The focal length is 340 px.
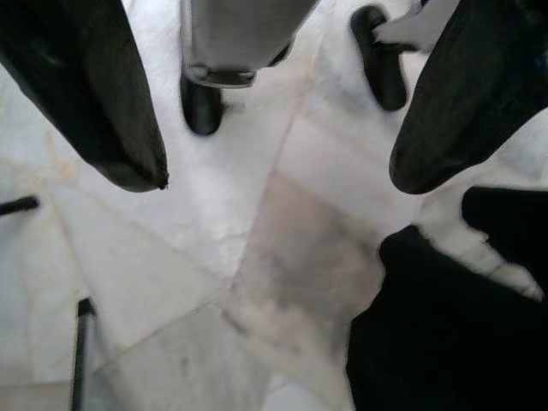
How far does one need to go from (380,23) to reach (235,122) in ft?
0.97

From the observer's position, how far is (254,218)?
24.57 inches

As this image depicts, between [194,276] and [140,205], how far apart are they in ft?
0.52

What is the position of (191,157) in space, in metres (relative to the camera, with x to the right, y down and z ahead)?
(-0.142, -0.094, 0.591)

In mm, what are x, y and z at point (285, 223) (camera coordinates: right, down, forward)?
(22, 20, 635)

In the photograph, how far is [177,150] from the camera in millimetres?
585

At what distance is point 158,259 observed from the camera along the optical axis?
0.60 m

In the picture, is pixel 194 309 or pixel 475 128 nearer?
pixel 475 128

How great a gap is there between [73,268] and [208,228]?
24.0cm

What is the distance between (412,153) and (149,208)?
0.56m

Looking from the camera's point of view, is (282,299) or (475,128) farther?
(282,299)

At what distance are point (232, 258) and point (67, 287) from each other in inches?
11.31

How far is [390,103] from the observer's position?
0.62 metres

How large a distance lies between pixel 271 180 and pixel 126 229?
0.27 metres

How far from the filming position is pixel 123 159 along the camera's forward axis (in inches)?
2.88

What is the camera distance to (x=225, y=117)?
0.59 meters

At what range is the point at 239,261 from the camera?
0.63m

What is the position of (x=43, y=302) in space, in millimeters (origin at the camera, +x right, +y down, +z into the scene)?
(-396, 155, 584)

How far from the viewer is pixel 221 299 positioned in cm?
63.3

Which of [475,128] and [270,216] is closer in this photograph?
[475,128]

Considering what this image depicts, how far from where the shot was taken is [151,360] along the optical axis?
624 mm
